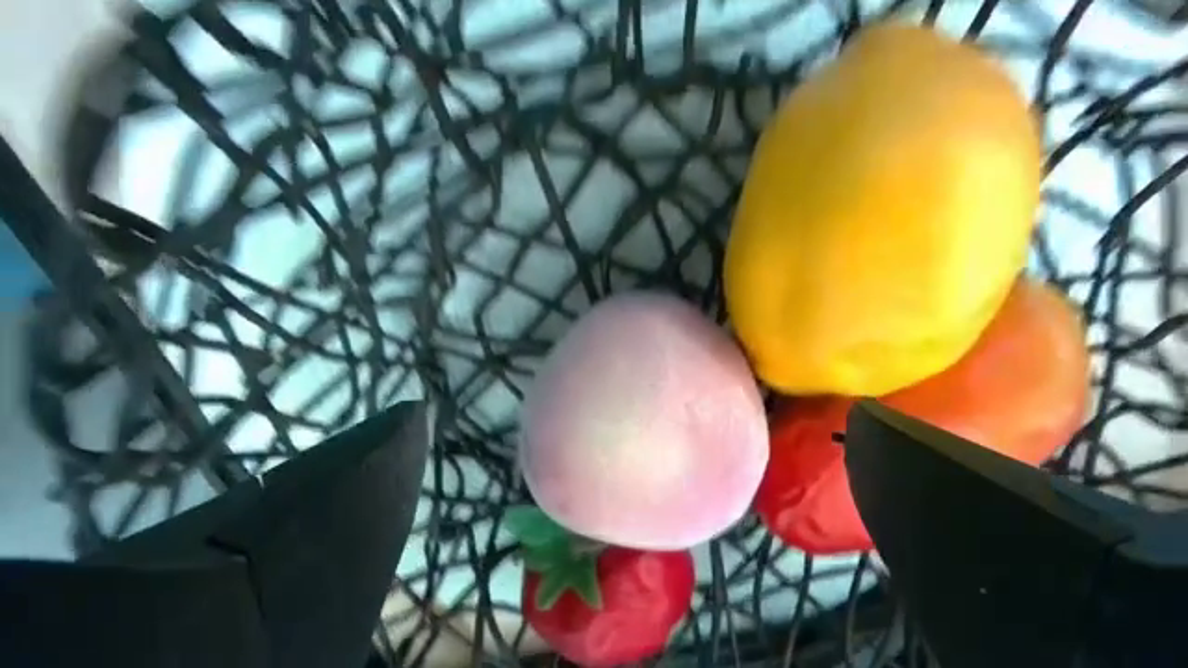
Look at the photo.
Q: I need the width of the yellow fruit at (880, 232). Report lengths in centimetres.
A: Approx. 7.1 centimetres
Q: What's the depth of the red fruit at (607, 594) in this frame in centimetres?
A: Approx. 21.3 centimetres
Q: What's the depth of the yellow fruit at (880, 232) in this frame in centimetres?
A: Approx. 14.6 centimetres
